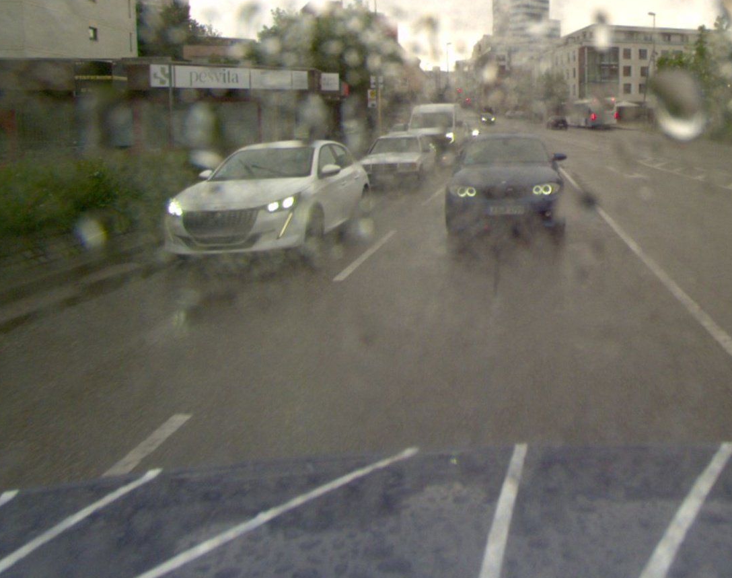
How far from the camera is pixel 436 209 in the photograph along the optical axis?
40.2ft

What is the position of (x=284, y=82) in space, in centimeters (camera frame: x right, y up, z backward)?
(-335, 875, -2661)

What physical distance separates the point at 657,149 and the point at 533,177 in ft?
73.6

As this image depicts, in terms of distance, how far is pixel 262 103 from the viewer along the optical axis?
27.7 meters

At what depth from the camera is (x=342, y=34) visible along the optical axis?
4910cm

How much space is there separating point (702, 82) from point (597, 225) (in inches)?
1187

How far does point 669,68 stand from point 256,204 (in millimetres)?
42797

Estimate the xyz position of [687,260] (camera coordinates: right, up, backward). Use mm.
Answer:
(3787, 233, -6718)

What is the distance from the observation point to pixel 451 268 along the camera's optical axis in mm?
7468

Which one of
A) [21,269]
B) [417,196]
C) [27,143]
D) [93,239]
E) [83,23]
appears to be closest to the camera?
[21,269]

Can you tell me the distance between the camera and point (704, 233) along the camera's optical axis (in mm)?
8006

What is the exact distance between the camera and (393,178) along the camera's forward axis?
15.5 m

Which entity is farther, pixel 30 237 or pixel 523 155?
pixel 523 155

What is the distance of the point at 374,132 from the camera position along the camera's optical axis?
49.4 m

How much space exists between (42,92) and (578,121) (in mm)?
54697

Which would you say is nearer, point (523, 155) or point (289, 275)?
point (289, 275)

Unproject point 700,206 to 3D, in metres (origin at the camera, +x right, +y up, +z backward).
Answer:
(6.23, 1.36, -10.38)

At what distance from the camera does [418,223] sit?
10878mm

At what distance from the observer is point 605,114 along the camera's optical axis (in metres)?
55.3

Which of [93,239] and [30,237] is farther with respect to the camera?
[93,239]

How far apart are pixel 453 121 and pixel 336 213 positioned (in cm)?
1777

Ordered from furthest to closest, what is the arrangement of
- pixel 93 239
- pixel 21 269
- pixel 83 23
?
pixel 83 23
pixel 93 239
pixel 21 269

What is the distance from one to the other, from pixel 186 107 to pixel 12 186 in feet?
60.8
